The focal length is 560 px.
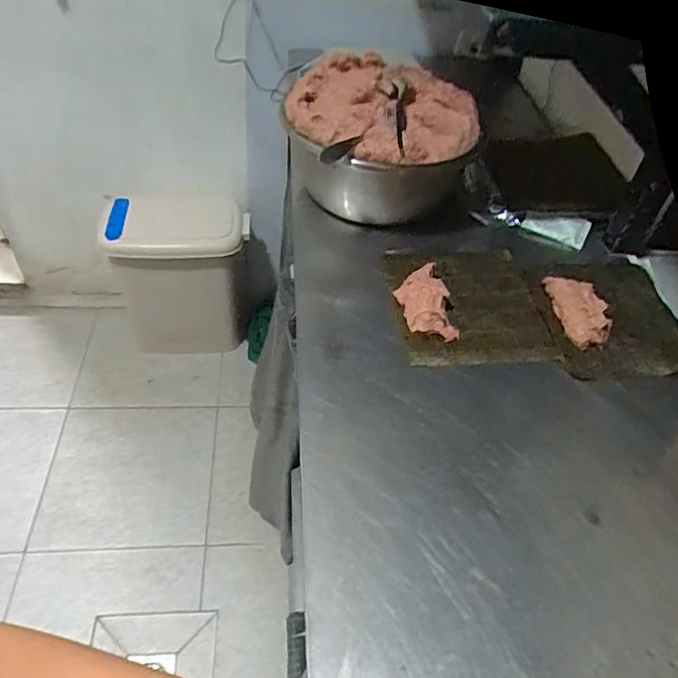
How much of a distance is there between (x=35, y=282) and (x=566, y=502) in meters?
1.62

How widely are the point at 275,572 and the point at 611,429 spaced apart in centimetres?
87.5

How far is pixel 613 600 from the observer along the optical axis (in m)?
0.47

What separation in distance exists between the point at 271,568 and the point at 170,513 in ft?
0.93

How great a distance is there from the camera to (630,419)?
0.59 metres

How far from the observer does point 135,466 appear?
1.41 m

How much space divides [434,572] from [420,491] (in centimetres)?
7.4

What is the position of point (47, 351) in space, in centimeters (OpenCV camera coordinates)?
(-84.4, 3.7, 161.8)

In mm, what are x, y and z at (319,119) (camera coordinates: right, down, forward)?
(-23, -268, 681)

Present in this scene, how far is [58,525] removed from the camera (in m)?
1.28

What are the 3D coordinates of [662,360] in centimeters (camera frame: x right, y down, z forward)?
(37.9, 2.5, 65.7)

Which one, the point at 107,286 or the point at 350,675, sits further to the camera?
the point at 107,286

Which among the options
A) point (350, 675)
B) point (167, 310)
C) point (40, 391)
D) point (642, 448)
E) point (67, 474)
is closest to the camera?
point (350, 675)

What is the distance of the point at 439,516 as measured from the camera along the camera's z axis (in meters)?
0.51

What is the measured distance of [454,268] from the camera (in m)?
0.73

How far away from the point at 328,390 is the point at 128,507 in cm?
95.0

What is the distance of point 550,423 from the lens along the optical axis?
1.913 ft

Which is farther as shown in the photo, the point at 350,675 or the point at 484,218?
the point at 484,218

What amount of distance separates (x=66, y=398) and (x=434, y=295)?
1.21 metres

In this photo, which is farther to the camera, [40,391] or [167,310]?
[167,310]

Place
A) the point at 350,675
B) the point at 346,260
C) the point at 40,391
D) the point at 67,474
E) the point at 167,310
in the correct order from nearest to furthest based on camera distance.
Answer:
1. the point at 350,675
2. the point at 346,260
3. the point at 67,474
4. the point at 40,391
5. the point at 167,310

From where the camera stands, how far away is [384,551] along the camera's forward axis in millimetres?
485

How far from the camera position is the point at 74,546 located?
1.26 m
